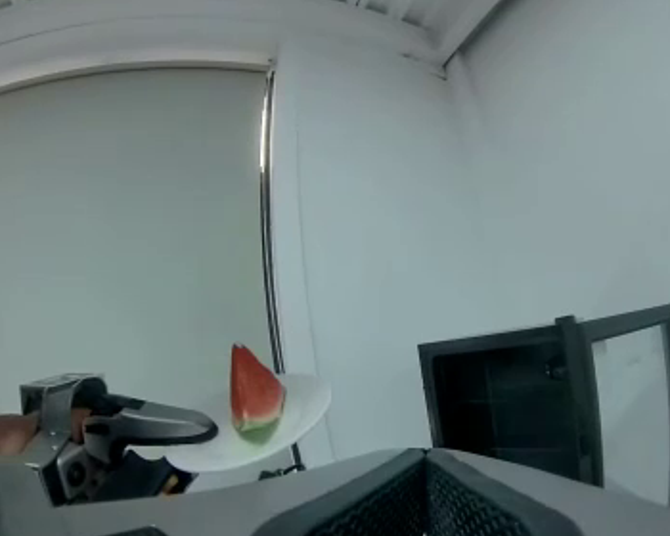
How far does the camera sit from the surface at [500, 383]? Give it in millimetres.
Estimated at 643 millimetres.
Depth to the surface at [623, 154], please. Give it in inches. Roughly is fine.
The camera is 26 inches from the surface at [623, 154].
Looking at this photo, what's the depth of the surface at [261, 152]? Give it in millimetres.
1383 millimetres from the camera.
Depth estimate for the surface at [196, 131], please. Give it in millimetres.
About 1343 millimetres.
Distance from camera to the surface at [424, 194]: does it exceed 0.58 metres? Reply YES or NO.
YES.
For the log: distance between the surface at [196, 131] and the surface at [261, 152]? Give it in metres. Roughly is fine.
About 0.33 metres.
